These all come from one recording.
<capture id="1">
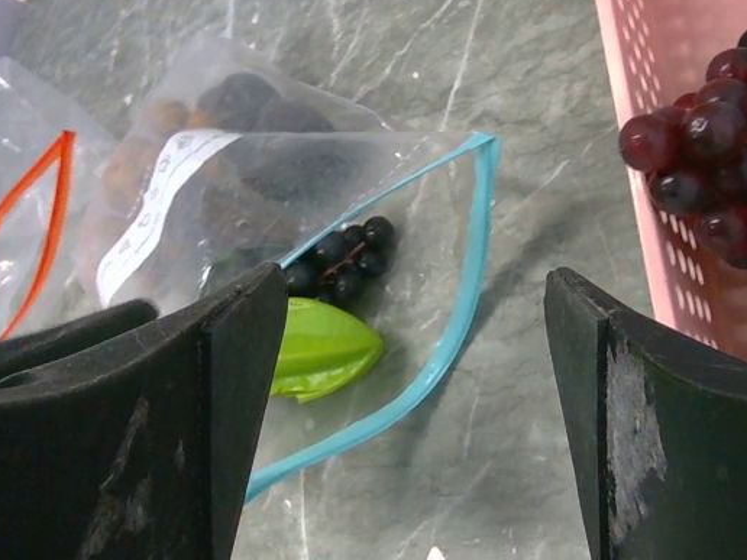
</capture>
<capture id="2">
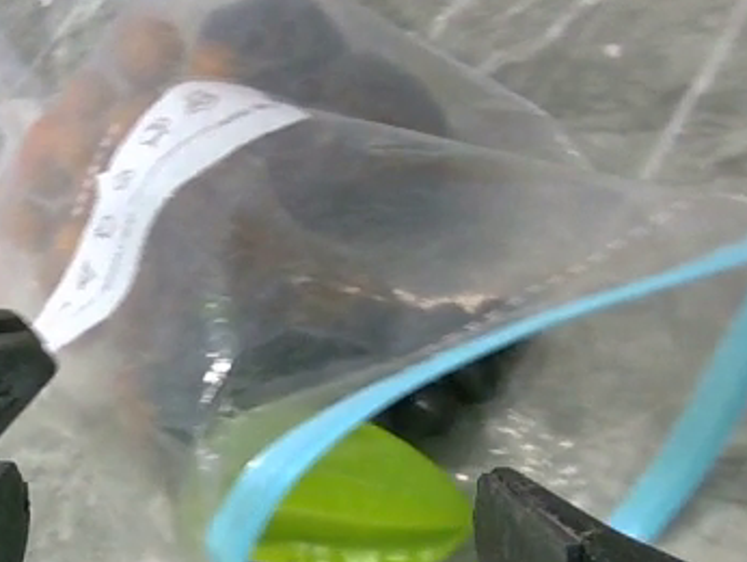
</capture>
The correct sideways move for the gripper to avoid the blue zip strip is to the left.
